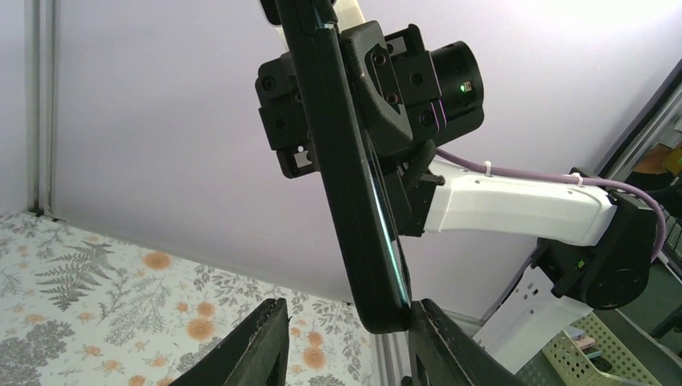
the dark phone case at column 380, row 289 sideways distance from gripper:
right: 0.8 centimeters
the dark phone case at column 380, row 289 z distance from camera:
9.3 centimeters
